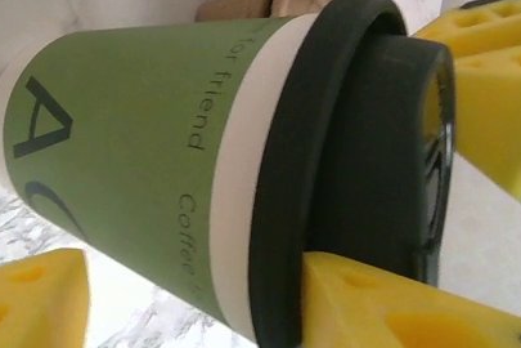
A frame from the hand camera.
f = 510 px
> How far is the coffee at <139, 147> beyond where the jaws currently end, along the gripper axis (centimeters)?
2.4
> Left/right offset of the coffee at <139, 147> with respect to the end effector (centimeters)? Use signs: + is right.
-1.2
